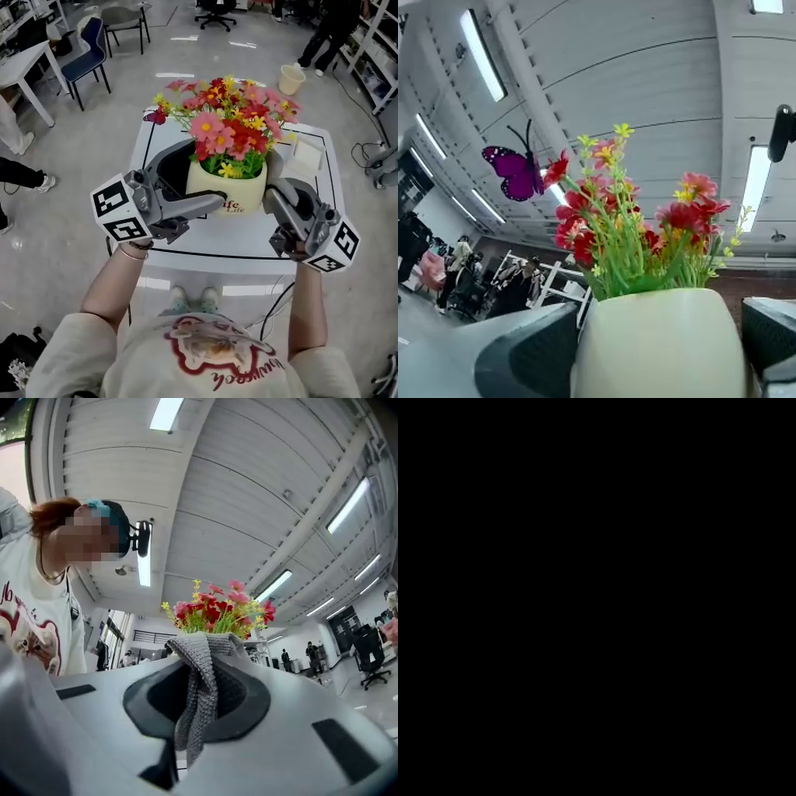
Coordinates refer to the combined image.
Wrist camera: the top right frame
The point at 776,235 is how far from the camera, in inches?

roughly 53.8 inches

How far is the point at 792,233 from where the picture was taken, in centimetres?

roughly 152.5 centimetres

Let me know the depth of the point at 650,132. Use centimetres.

roughly 183.7 centimetres

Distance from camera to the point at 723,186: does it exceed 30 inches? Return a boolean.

true

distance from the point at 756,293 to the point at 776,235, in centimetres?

roughly 126.1 centimetres

